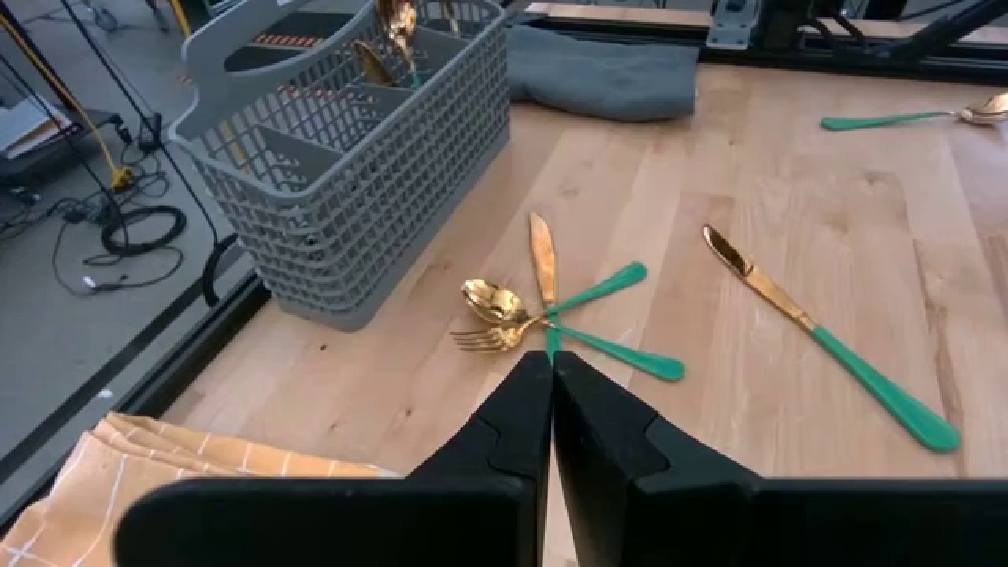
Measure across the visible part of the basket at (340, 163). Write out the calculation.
Actual span ≈ 25.4 cm
Opposite edges: (339, 32), (339, 328)
Span in pixels = 328 - 32 = 296 px
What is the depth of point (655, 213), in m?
0.468
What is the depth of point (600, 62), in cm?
63.4
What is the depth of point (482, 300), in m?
0.383
